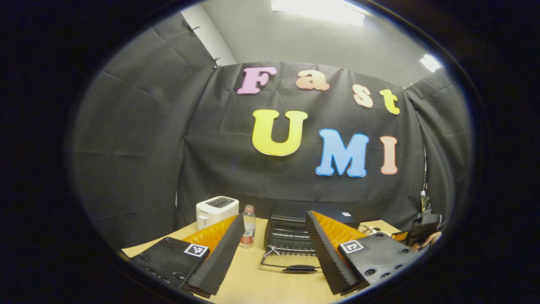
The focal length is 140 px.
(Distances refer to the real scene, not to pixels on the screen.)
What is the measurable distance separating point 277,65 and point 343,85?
0.607m

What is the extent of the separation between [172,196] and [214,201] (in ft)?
1.421

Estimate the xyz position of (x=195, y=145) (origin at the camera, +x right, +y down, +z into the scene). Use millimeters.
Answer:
(-528, -80, 850)

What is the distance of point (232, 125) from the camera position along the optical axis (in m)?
0.872

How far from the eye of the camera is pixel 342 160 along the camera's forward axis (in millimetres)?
746

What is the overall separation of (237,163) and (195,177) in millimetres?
343

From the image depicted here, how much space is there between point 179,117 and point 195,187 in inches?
22.42

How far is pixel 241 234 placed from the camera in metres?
0.122

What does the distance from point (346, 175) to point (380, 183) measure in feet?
1.016

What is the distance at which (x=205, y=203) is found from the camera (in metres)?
0.497

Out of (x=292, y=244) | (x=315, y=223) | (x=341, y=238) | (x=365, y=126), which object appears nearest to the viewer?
(x=341, y=238)

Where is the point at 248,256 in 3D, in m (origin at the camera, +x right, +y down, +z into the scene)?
(-0.084, 0.441, 0.376)

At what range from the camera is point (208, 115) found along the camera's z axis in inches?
35.37

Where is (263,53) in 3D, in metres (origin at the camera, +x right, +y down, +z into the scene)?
(-0.106, -1.745, 1.474)

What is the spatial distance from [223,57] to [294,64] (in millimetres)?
1135

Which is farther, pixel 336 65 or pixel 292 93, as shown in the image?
pixel 336 65

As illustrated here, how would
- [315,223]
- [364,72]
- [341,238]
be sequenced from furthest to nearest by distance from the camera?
1. [364,72]
2. [315,223]
3. [341,238]

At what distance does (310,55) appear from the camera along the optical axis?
4.441ft

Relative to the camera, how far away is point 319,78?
87.5cm

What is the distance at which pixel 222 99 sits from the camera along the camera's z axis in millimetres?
925

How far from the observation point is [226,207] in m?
0.517

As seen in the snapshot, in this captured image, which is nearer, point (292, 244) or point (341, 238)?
point (341, 238)
